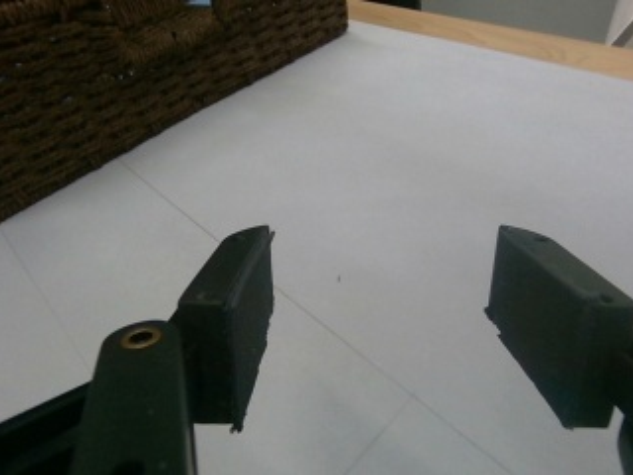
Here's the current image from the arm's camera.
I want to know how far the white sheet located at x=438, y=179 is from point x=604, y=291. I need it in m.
My estimate is 0.206 meters.
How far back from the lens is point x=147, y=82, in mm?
Roughly 343 millimeters.
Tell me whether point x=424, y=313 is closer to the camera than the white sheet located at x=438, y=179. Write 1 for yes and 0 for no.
1
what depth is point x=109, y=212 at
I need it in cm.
Maybe 30.0 centimeters.
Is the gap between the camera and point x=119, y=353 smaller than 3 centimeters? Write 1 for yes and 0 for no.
0
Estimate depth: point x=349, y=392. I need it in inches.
It's about 7.2 inches away.
